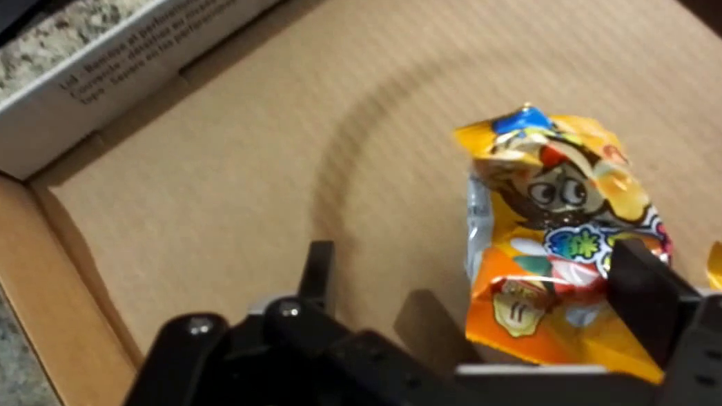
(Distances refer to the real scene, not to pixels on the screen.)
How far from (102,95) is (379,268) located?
0.14m

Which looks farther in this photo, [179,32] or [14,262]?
[179,32]

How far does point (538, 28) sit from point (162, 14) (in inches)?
6.46

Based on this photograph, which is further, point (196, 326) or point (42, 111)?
point (42, 111)

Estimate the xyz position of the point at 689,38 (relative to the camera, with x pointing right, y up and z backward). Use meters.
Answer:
(0.147, 0.074, -0.222)

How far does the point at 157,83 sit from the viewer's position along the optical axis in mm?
239

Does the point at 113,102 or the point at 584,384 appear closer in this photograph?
the point at 584,384

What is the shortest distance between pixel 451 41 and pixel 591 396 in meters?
0.18

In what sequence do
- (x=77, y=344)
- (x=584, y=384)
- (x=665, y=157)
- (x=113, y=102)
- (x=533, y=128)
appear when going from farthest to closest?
(x=113, y=102), (x=665, y=157), (x=77, y=344), (x=533, y=128), (x=584, y=384)

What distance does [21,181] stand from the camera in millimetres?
233

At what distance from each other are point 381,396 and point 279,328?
0.03m

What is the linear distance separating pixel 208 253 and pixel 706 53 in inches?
9.19

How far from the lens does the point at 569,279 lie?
15.1 centimetres

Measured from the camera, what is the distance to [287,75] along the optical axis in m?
0.24

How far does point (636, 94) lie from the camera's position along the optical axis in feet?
0.71

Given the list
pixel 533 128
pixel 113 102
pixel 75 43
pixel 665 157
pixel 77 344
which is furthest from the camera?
pixel 75 43

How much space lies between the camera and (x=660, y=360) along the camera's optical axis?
0.13m

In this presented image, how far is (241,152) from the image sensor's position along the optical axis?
0.745ft

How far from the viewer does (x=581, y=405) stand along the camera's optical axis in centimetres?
8.6

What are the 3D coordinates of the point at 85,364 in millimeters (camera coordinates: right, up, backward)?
(-97, -57, -183)

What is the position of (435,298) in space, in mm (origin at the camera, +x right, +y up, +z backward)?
(30, -38, -200)

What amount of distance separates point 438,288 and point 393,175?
52 millimetres

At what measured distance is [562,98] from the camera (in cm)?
21.9
